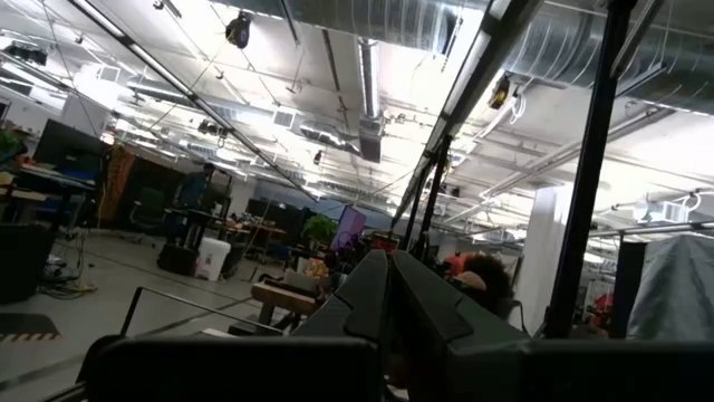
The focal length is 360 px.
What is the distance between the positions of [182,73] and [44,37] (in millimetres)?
1867

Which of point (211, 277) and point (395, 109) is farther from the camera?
point (211, 277)

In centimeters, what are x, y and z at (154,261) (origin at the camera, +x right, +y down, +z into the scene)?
(-324.2, 91.1, 566.8)

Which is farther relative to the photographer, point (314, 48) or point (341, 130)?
point (341, 130)

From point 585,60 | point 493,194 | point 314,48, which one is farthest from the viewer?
point 493,194

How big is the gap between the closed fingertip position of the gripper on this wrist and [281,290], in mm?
2038

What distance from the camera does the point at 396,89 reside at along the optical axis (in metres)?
3.77

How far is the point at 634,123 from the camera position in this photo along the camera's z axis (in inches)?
116.60

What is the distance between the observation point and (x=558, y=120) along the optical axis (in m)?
3.23

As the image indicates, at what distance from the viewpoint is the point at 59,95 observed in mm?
4987

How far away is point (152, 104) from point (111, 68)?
681mm

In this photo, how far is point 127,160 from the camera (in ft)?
17.83

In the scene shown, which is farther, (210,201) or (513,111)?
(210,201)

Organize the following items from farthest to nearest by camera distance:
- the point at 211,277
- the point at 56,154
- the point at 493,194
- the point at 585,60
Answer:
the point at 211,277 → the point at 493,194 → the point at 56,154 → the point at 585,60

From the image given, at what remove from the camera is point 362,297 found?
7.4 centimetres

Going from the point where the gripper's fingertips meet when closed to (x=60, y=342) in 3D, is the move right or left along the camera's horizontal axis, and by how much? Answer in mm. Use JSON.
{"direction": "left", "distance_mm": 2243}

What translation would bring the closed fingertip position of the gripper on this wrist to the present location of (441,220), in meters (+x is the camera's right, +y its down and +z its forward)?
(1.247, 0.233, 5.471)

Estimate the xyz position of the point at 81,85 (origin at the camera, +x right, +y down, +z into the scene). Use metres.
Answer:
(-3.967, -1.695, 5.102)

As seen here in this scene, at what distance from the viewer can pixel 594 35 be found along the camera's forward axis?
1.77 meters

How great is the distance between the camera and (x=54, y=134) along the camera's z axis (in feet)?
12.84

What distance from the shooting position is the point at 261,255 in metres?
6.03

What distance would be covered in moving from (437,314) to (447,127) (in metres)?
2.31

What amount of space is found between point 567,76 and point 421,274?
2.33 meters

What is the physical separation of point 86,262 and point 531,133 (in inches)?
221.32

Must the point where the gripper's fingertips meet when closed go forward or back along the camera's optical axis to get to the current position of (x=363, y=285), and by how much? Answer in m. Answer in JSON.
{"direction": "back", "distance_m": 0.030}

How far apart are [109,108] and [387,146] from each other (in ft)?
13.44

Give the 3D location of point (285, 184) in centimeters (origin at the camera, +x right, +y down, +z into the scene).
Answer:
(-124.0, -32.1, 600.8)
